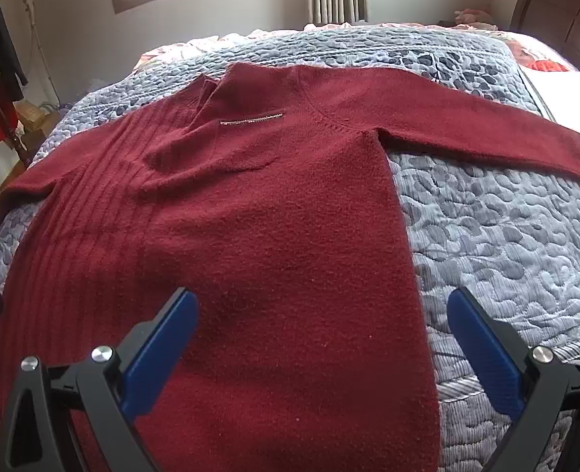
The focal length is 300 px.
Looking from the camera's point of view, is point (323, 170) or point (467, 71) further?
point (467, 71)

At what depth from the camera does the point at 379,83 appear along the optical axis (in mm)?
365

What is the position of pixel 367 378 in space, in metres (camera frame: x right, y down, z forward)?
(0.050, 0.098, 0.187)

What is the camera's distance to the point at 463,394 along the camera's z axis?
169 mm

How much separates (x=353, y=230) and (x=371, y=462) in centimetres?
18.4

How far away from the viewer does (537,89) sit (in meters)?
0.34

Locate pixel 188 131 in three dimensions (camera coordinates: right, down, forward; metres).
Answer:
(-0.141, -0.138, 0.382)

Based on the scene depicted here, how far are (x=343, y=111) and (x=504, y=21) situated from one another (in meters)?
1.81

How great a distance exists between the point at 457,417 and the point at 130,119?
1.916 feet

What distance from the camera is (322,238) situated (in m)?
0.26

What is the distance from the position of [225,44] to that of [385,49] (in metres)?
1.06

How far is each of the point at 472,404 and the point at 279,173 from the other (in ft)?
0.90

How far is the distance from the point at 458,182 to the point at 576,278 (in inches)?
6.65

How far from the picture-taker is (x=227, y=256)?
0.27 metres

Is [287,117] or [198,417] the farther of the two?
[287,117]

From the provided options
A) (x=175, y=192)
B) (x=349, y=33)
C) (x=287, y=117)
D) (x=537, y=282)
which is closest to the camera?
(x=537, y=282)

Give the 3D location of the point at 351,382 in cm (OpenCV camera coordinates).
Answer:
(3.9, 10.1, 18.9)

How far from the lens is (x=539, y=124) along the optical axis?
311 millimetres

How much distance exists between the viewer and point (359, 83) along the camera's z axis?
1.225ft

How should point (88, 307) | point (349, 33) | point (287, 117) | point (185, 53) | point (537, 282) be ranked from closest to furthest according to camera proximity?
point (537, 282) < point (88, 307) < point (287, 117) < point (349, 33) < point (185, 53)

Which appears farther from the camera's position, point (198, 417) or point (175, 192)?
point (175, 192)

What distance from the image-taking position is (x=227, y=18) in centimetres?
159.0

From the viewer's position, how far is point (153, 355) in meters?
0.08
